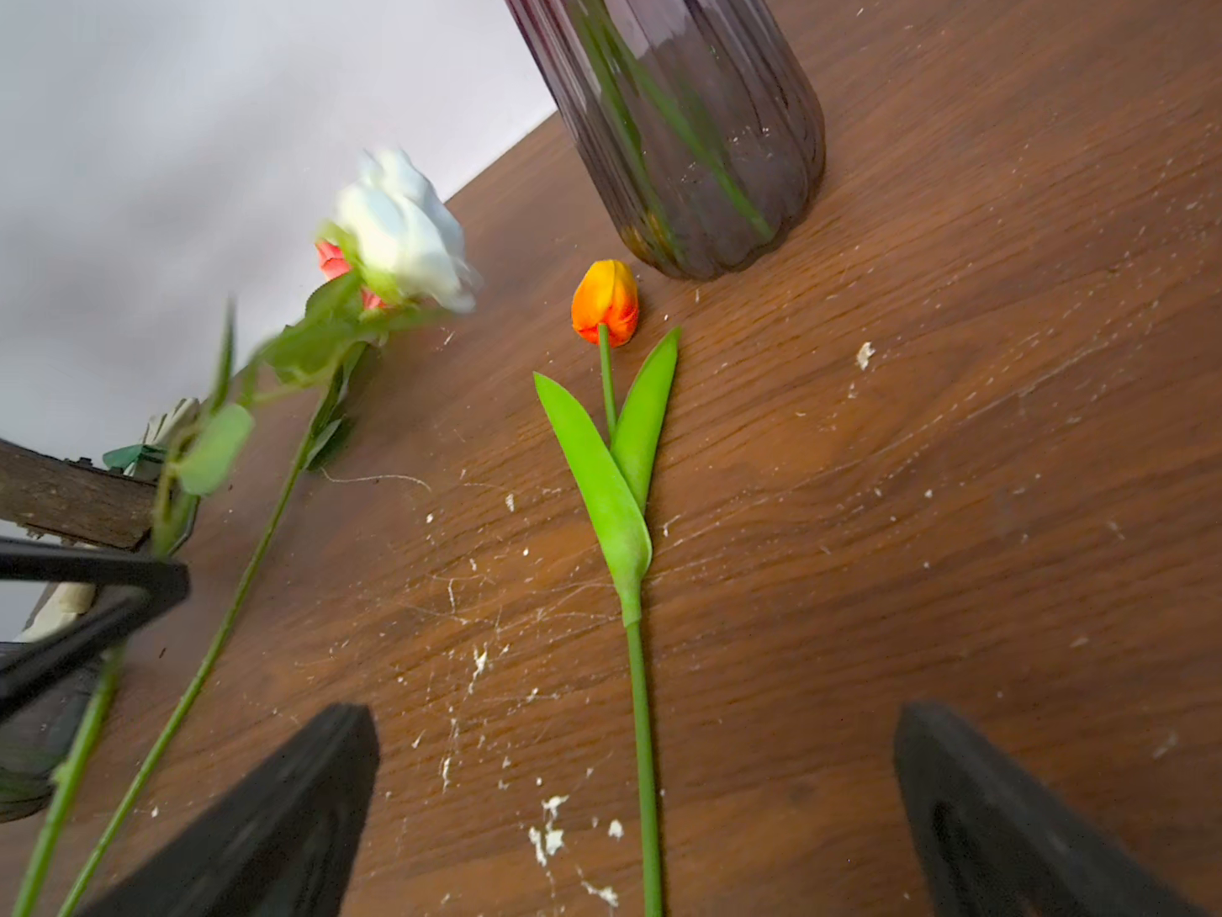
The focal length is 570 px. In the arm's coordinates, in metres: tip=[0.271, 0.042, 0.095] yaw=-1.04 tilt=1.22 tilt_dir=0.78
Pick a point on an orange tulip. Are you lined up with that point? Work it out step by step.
Orange tulip: at (606, 304)
Spot straight below the gripper: (814, 804)
Error right in the image ≈ -0.049 m
Error up in the image ≈ 0.191 m
Image right, in the arm's axes = (cos(yaw), sin(yaw)) = (cos(-1.04), sin(-1.04)) = (0.506, -0.862)
Image up, in the arm's axes = (-sin(yaw), cos(yaw)) = (0.862, 0.506)
Move = error right × image right + error up × image up = -0.049 × (0.506, -0.862) + 0.191 × (0.862, 0.506) = (0.140, 0.139) m
Goal = tip + move = (0.271, 0.042) + (0.140, 0.139) = (0.411, 0.181) m
Length of the move = √(0.140² + 0.139²) = 0.197 m
Lined up (within 0.02 m)? 0.197 ≥ 0.02, so no
